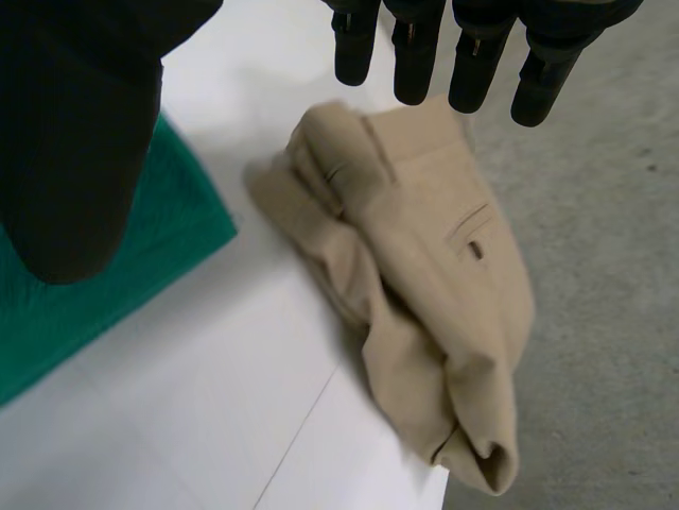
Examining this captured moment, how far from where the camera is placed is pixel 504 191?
1.951ft

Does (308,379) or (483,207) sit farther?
(483,207)

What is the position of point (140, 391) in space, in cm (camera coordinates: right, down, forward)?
(-7.1, 5.1, 15.0)

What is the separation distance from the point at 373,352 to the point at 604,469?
78.7cm

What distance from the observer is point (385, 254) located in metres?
0.215

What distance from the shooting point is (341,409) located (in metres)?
0.227

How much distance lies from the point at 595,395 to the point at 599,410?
0.108 feet

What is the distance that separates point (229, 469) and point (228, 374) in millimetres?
37

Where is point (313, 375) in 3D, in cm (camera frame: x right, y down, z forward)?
(-1.2, 6.5, 21.9)

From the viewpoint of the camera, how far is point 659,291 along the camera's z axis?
573 mm

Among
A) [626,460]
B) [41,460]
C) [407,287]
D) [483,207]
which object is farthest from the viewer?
[626,460]

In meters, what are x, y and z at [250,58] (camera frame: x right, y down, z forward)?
(-0.056, -0.128, 0.277)

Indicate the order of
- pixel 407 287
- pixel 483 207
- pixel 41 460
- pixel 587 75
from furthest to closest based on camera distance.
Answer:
1. pixel 587 75
2. pixel 483 207
3. pixel 407 287
4. pixel 41 460

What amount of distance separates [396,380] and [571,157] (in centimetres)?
46.3

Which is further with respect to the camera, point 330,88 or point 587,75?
point 587,75

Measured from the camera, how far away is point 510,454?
0.675 ft

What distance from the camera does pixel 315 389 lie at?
0.217 metres

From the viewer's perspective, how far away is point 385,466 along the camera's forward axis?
239mm

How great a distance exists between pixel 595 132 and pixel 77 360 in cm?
58.8

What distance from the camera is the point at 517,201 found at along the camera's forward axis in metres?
0.594

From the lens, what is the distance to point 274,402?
0.638 feet

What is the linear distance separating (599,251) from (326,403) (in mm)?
525

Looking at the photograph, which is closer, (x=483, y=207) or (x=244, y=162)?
(x=244, y=162)
